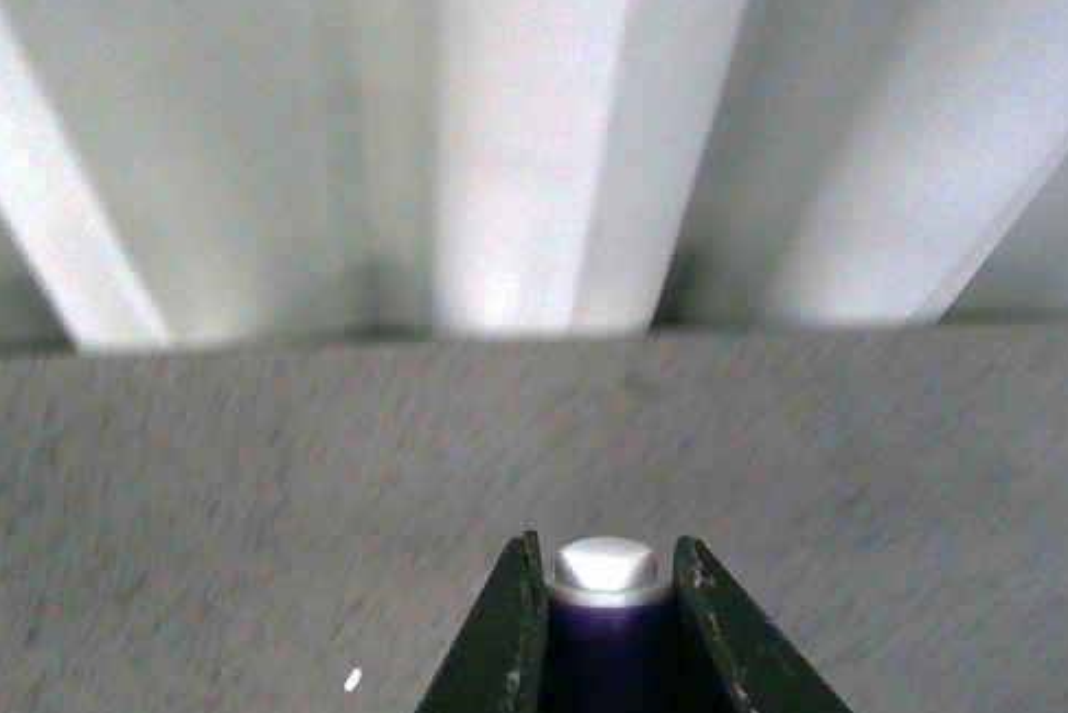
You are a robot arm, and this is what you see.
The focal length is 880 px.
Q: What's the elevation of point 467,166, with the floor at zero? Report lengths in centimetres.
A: around 8.2 cm
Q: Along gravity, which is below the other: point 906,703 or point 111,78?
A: point 906,703
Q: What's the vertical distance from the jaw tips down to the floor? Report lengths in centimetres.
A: around 17.5 cm
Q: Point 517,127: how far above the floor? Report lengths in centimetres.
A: around 10.5 cm
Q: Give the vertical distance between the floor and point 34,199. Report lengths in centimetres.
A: around 8.4 cm
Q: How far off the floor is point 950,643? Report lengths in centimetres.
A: around 0.0 cm
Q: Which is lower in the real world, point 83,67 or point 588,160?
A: point 588,160
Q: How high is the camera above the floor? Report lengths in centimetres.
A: around 26.9 cm
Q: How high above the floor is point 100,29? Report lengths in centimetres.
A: around 13.8 cm
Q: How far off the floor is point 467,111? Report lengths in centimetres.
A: around 10.3 cm
